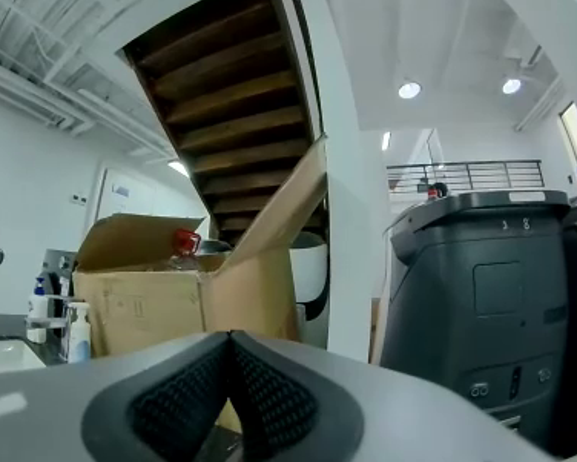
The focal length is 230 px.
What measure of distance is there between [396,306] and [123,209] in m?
3.151

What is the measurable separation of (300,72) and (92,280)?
161.0 centimetres

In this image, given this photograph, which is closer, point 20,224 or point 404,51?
point 20,224

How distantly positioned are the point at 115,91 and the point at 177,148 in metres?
0.936

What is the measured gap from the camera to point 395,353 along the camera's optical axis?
703 millimetres

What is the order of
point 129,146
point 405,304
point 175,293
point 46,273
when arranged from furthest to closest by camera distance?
point 129,146 > point 46,273 > point 405,304 > point 175,293

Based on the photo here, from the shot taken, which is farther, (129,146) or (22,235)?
(129,146)

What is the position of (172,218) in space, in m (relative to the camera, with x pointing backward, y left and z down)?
(-0.738, 0.401, -0.042)

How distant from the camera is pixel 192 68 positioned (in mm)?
1423

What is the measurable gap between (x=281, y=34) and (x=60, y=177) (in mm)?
2575

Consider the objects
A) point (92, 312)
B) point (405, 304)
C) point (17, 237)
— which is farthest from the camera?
point (17, 237)

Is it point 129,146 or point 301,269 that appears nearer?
point 301,269

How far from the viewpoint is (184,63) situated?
1.427 m

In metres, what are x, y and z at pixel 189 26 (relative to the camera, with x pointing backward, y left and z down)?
(-1.203, 0.618, -1.457)

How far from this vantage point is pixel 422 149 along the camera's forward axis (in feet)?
18.699

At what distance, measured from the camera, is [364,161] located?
1.892 ft

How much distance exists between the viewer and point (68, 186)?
71.11 inches

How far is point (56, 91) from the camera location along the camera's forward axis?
1.300m

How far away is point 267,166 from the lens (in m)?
2.078

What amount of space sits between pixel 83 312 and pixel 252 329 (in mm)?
397

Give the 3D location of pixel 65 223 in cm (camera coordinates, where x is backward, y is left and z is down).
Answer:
(-177.9, 238.1, -6.6)

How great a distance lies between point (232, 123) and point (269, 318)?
170.0 cm

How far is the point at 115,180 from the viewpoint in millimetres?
2433
